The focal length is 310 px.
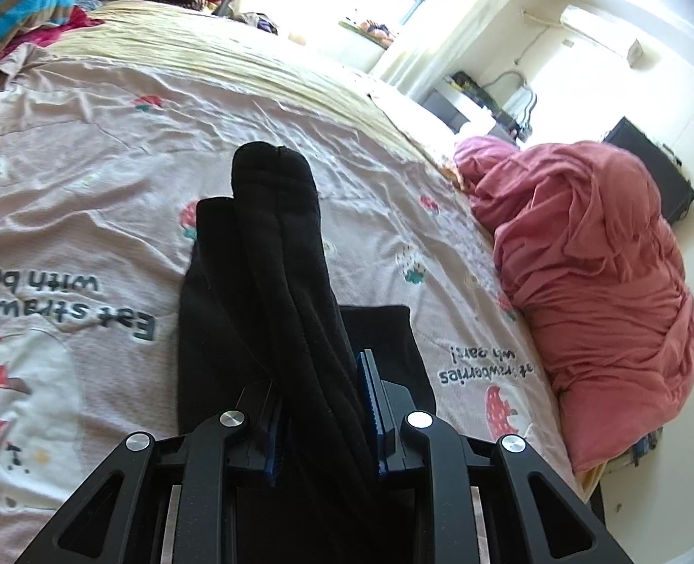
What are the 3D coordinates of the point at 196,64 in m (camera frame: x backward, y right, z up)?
(-0.529, -0.336, 0.507)

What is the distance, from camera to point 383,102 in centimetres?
113.3

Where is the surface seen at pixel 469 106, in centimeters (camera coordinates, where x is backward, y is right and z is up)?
(-229.4, 110.3, 153.8)

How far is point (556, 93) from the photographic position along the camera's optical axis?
6.155ft

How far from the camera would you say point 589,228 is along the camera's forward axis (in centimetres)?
43.2

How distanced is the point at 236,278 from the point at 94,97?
46.5cm

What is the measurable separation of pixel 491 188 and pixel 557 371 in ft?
1.687

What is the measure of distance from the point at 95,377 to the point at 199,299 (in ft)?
0.354

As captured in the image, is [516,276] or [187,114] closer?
[187,114]

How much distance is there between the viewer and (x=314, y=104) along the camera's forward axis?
686 mm

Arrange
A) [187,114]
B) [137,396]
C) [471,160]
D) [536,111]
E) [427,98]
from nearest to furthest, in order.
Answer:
[137,396] < [187,114] < [471,160] < [536,111] < [427,98]

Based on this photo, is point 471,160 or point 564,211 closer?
point 564,211

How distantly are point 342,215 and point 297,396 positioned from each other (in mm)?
379

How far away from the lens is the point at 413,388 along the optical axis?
0.286 meters

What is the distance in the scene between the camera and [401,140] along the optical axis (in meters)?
0.897

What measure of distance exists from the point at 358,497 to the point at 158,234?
11.29 inches

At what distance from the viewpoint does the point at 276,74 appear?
0.724 m

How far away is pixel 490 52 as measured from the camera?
7.371 ft

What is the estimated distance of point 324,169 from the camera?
19.39 inches

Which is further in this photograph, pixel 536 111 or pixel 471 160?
pixel 536 111

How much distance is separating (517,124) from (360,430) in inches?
115.36

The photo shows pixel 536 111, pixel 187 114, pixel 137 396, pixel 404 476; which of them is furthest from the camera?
pixel 536 111

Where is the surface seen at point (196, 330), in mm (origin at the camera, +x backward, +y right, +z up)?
(-216, -114, -37)
